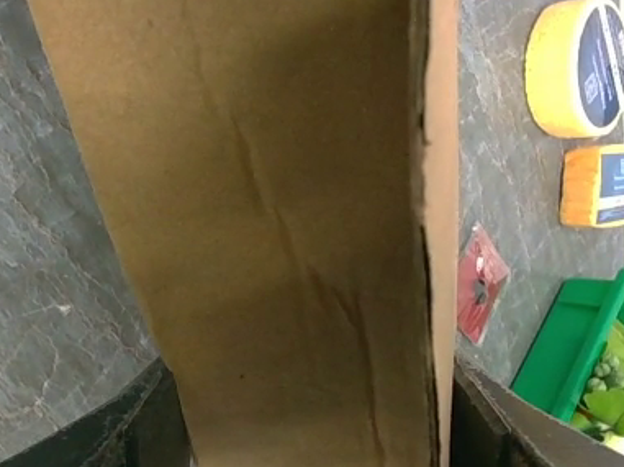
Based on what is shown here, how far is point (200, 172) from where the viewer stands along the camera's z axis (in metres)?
0.11

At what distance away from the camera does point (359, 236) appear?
0.11 meters

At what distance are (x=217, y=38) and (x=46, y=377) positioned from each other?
214 millimetres

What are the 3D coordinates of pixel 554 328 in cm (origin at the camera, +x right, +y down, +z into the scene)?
(21.1, 8.2, 54.5)

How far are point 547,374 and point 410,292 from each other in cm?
44.7

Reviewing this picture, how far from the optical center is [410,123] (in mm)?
104

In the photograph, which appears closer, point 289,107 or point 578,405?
point 289,107

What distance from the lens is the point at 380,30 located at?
99 mm

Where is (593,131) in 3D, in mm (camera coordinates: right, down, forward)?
(226, -81, 513)

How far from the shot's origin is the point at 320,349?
0.404 ft

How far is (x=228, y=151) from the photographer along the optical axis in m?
0.11

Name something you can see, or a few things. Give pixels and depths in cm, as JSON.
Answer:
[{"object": "cardboard", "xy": [282, 267], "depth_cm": 11.7}]

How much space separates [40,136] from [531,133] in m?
0.39

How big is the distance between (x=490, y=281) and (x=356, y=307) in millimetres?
395

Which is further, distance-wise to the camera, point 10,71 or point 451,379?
point 10,71

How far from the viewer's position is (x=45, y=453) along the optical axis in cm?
8.7

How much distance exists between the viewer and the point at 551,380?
1.664ft

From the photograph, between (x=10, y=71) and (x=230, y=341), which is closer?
(x=230, y=341)
